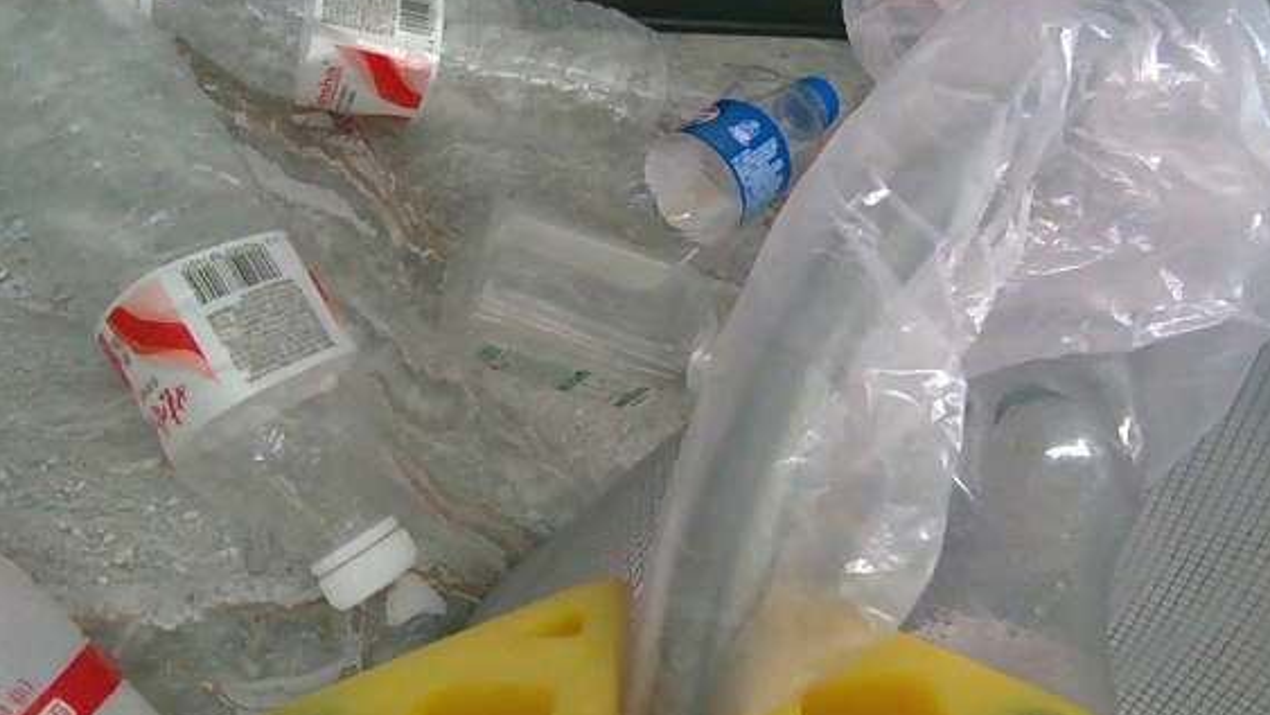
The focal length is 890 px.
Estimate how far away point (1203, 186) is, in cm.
13.5
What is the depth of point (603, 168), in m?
0.440
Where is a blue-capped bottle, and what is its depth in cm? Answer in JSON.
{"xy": [718, 172], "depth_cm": 40.3}
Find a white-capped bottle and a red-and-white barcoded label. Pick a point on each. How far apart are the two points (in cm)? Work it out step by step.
White-capped bottle: pixel (231, 348), depth ≈ 27.0 cm
Red-and-white barcoded label: pixel (377, 3), depth ≈ 34.1 cm
Offset in the image plane ≈ 13.2 cm
Depth offset = 34.1 - 27.0 = 7.1 cm
Straight-line distance = sqrt(offset in the image plane^2 + depth offset^2) = sqrt(13.2^2 + 7.1^2) = 15.0 cm
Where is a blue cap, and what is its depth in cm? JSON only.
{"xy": [822, 89], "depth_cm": 46.7}
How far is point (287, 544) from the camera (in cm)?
30.5
